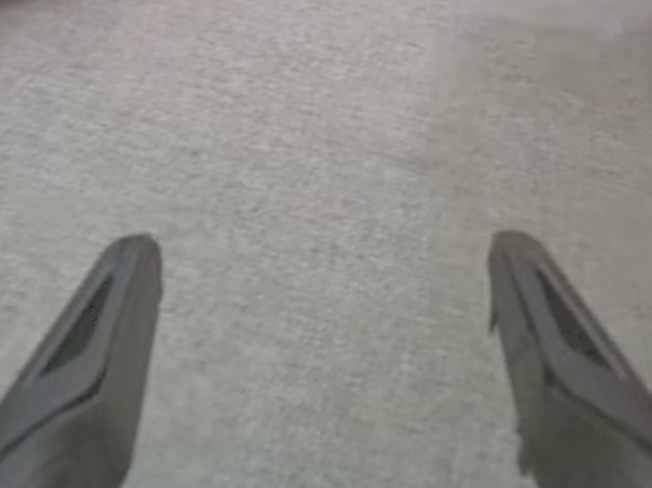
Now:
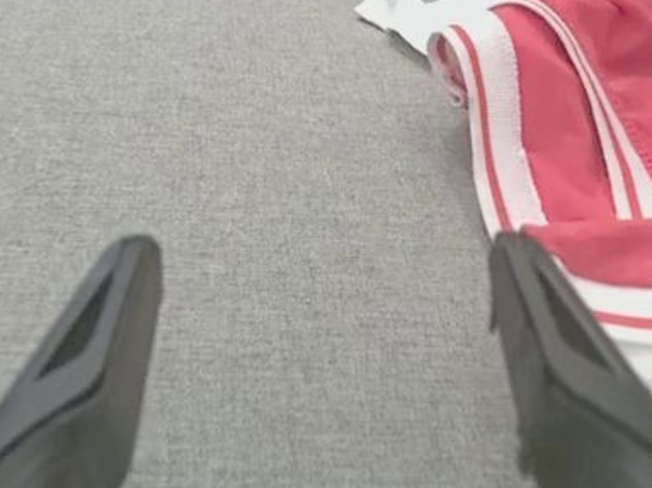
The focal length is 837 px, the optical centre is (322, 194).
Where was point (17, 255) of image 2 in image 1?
[414, 54]
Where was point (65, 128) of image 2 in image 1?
out of view
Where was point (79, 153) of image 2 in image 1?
out of view
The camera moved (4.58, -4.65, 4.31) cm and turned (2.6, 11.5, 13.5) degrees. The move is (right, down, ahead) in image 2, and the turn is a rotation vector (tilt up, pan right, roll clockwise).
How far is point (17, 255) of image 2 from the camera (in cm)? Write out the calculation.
In image 1: (414, 54)
Lens distortion: small
Without the rotation = (414, 54) rotated by (-2.6, -11.5, -13.5) degrees = (216, 95)
Shift in x = 216 − 17 = 199 px
Pixels from centre = 216 − 322 = -106 px
Depth = (focal length × move right − pixels from centre × move ahead) / shift = (837 × 4.58 − (-106) × 4.31) / 199 = (3833.46 − (-456.86)) / 199 = 4290.32 / 199 = 21.6 cm
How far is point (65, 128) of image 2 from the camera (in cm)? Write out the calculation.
In image 1: out of view, so can't triangulate
Estimated depth ≈ 26.3 cm
